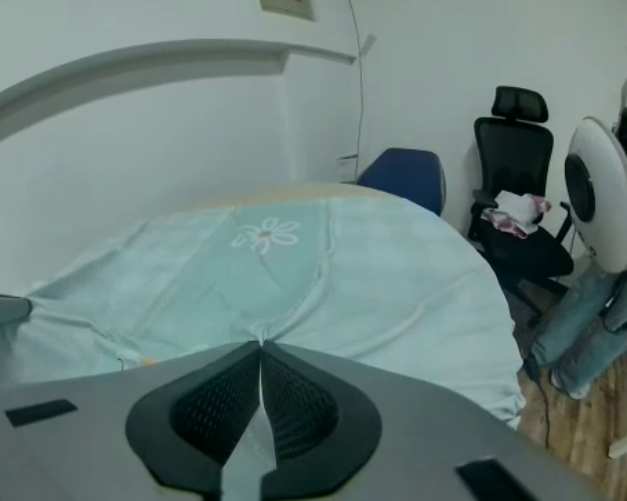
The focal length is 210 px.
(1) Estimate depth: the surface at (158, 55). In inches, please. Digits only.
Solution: 21.7
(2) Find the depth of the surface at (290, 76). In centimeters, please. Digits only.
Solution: 101.9
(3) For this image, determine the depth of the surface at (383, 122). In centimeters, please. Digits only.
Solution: 136.4
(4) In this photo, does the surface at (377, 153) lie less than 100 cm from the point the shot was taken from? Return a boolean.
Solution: false
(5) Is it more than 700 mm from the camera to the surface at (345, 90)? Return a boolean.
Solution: true
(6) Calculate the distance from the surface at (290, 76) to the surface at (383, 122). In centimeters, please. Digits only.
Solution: 73.0
